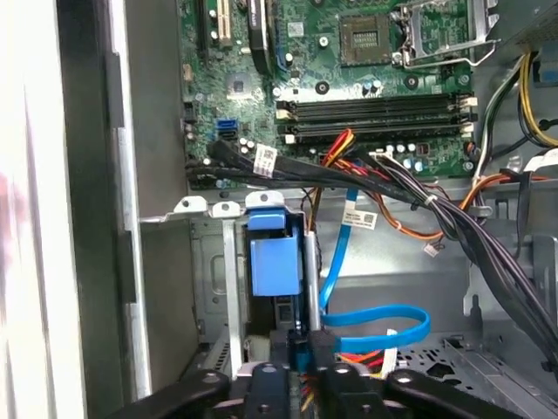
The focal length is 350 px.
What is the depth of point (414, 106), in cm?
28.3
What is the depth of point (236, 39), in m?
0.293
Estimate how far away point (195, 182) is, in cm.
29.4
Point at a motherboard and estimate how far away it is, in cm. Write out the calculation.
Pixel: (282, 74)
Edges: (183, 89), (471, 89)
Span in pixels = 471 - 183 = 288 px
Actual span: about 24.3 cm
Depth = focal length * actual span / span in pixels = 350 * 24.3 / 288 = 29.5 cm
